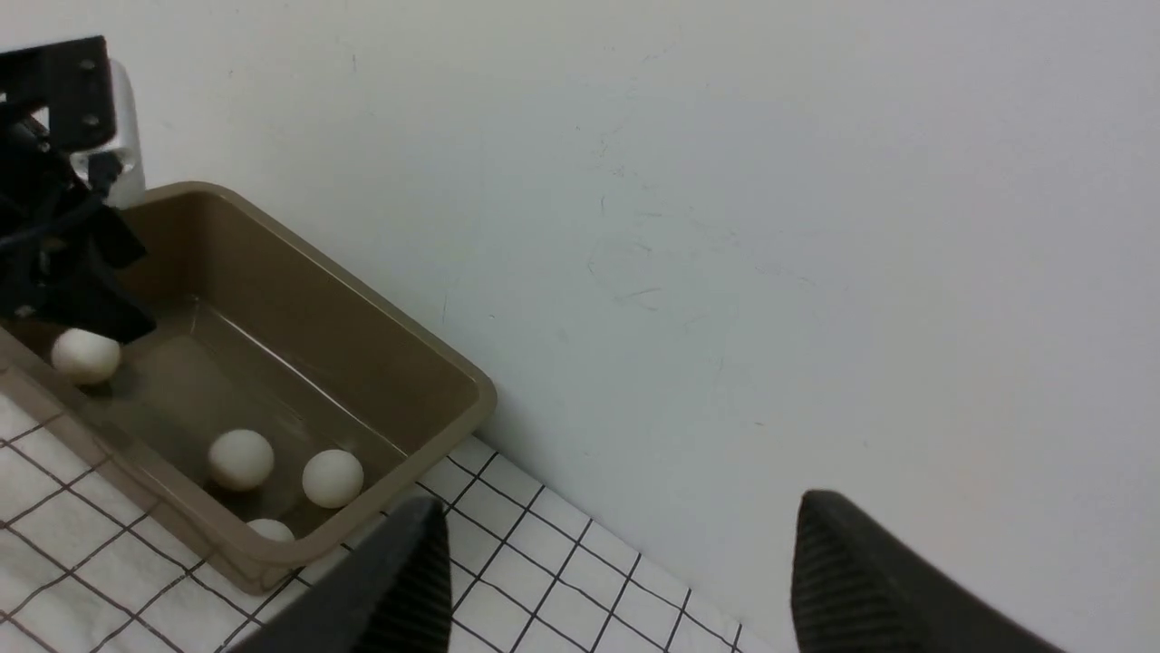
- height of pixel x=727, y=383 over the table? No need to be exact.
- 18cm
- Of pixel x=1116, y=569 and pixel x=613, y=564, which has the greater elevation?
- Pixel x=1116, y=569
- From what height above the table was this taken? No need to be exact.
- 48cm
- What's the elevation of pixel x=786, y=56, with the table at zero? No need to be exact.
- 39cm
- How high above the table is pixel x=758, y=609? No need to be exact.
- 2cm
